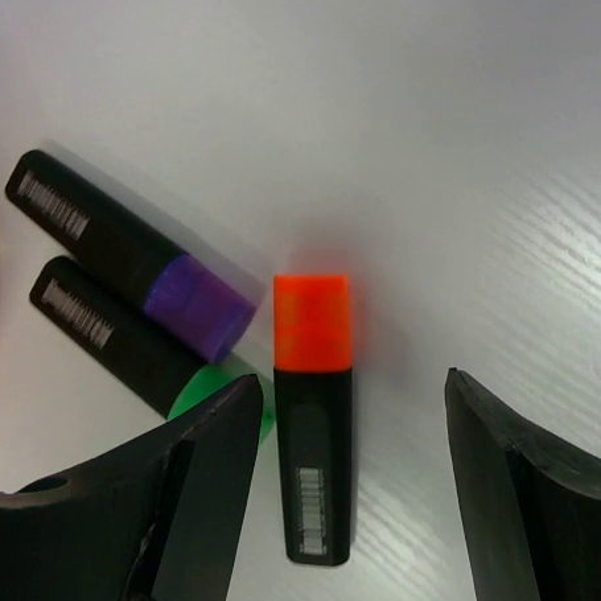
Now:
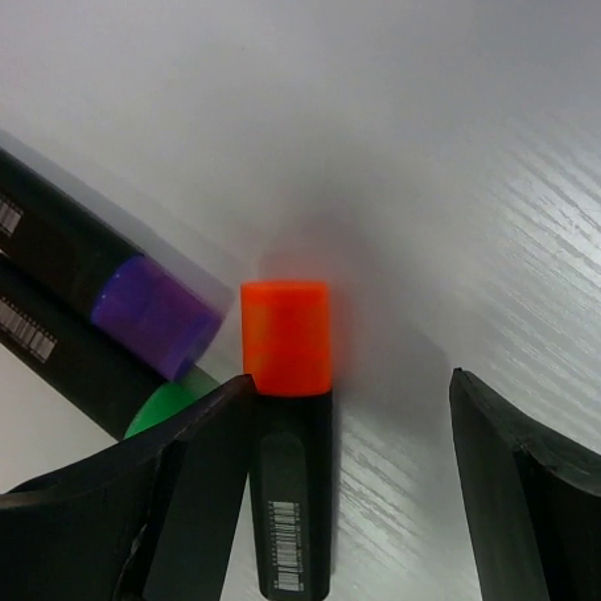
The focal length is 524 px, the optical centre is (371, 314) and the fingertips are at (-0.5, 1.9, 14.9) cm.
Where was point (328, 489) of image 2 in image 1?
[349, 459]
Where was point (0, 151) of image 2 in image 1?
[69, 170]
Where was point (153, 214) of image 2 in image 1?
[197, 221]
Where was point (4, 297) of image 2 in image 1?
[69, 292]
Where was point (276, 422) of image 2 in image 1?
[303, 395]
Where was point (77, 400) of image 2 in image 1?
[129, 381]
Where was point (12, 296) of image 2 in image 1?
[76, 291]
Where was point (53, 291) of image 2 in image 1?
[112, 286]
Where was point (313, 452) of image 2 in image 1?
[335, 423]
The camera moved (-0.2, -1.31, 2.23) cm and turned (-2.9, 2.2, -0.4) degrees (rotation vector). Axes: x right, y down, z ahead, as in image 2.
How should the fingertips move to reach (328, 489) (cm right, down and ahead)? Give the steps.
Match in image 1: (349, 459)
Lens distortion: small
With the camera's turn undone = (349, 459) rotated by (2.9, -2.2, 0.4) degrees = (328, 431)
Parallax in y = 431 − 489 = -58 px
Pixels from centre = 431 − 314 = 117 px
Depth = (focal length × move down − pixels from centre × move ahead) / parallax = (524 × (-1.31) − 117 × 2.23) / (-58) = (-686.44 − 260.91) / (-58) = -947.35 / (-58) = 16.3 cm
Right of the camera = (x − centre x) × depth / focal length = (328 − 371) × 16.3 / 524 = -1.3 cm
Down from the camera = (y − centre y) × depth / focal length = (489 − 314) × 16.3 / 524 = 5.4 cm
From the fingertips = (right, down, depth) − fingertips = (-1.3, 5.4, 16.3) − (-0.5, 1.9, 14.9) = (-0.8, 3.5, 1.4) cm
If I closed now, would that point be between the fingertips? no
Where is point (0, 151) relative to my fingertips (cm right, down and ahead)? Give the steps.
Match in image 1: (69, 170)
Lens distortion: small
With the camera's turn undone = (69, 170) rotated by (2.9, -2.2, 0.4) degrees = (38, 135)
Parallax in x = 38 − 0 = 38 px
Pixels from centre = 38 − 371 = -333 px
Depth = (focal length × move right − pixels from centre × move ahead) / parallax = (524 × (-0.2) − (-333) × 2.23) / 38 = (-104.8 − (-742.59)) / 38 = 637.79 / 38 = 16.8 cm
Right of the camera ≈ -12.1 cm
Down from the camera ≈ -5.3 cm
From the fingertips = (right, down, depth) − fingertips = (-12.1, -5.3, 16.8) − (-0.5, 1.9, 14.9) = (-11.6, -7.2, 1.9) cm
If I closed now, would that point be between the fingertips? no
